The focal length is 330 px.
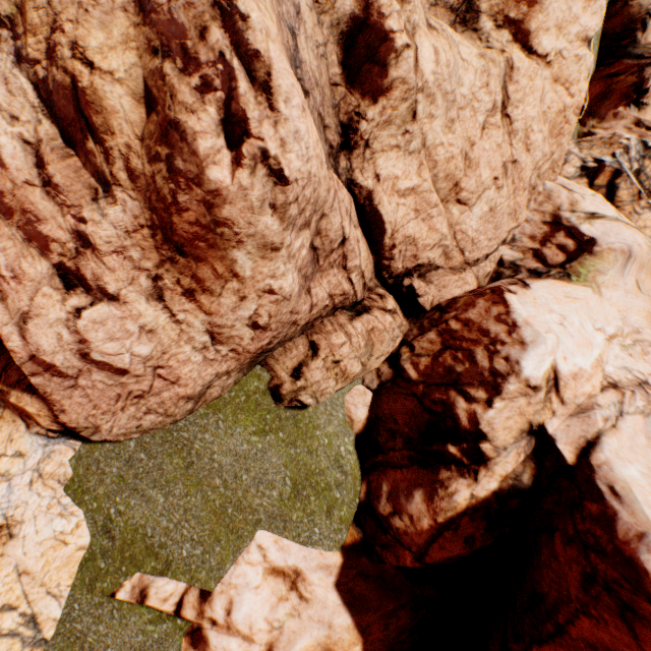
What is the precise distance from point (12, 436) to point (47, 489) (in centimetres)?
111

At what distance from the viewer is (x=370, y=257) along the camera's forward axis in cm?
645

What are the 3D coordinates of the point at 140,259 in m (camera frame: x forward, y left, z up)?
(4.48, 2.54, 0.90)

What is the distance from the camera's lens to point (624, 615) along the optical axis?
3611mm

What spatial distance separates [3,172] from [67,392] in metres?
3.27

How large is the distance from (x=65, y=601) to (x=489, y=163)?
37.3ft

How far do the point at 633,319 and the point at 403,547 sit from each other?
22.0ft

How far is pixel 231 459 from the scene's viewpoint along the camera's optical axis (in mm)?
5930

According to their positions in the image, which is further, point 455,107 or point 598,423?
point 455,107

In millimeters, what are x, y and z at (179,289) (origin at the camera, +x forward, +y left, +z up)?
(4750, 2130, 527)

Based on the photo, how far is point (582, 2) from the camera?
627cm

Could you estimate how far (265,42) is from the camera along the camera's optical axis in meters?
3.59

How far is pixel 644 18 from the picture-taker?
940 centimetres

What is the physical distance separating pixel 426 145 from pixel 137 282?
17.7 feet

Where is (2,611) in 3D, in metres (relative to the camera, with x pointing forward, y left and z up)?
(5.17, 5.13, -4.55)

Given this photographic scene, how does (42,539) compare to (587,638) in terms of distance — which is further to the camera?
(42,539)

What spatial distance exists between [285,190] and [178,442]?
4782 millimetres

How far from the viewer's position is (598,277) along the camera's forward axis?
697 centimetres

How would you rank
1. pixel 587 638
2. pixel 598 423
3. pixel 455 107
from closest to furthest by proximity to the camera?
pixel 587 638
pixel 598 423
pixel 455 107

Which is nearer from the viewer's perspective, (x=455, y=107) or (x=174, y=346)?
(x=174, y=346)

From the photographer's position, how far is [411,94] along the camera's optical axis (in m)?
5.24

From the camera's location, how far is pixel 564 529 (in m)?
4.56

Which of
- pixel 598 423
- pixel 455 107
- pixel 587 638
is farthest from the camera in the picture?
pixel 455 107
